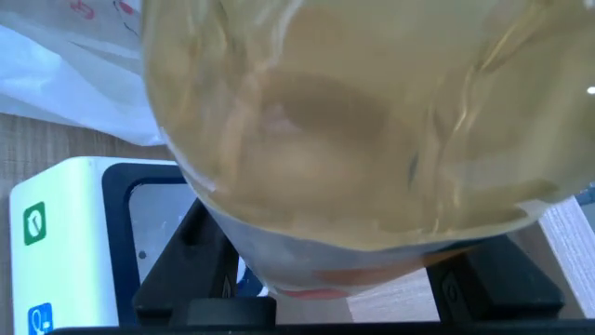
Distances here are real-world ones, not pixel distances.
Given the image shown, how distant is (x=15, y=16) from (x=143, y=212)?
0.159 metres

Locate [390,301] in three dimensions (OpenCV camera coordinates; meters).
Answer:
(0.118, 0.171, 0.382)

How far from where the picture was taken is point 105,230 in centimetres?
13.7

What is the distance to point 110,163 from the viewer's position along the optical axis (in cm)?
14.9

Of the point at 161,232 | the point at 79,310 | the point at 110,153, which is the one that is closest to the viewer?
the point at 79,310

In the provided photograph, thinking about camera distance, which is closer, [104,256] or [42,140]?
[104,256]

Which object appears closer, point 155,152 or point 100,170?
point 100,170

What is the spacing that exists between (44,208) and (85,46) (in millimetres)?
142

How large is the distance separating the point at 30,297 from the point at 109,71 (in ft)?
0.531

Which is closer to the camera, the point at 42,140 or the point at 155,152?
the point at 42,140

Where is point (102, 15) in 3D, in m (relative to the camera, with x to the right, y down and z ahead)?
(-0.158, -0.123, 0.245)

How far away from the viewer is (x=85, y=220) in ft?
0.441

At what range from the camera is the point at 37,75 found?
0.136 m

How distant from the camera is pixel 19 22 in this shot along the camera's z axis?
0.192 meters

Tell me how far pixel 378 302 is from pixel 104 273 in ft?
1.142

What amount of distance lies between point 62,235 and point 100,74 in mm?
135

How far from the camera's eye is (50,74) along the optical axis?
0.140 meters

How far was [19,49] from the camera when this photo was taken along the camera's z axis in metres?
0.129

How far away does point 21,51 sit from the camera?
13.0 cm

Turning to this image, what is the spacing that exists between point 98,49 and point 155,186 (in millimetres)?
142

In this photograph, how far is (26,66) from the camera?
5.20 inches

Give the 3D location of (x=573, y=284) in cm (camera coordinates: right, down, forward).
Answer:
(18.5, 7.9, 20.3)

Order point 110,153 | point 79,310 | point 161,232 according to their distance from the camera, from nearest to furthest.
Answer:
point 79,310
point 161,232
point 110,153
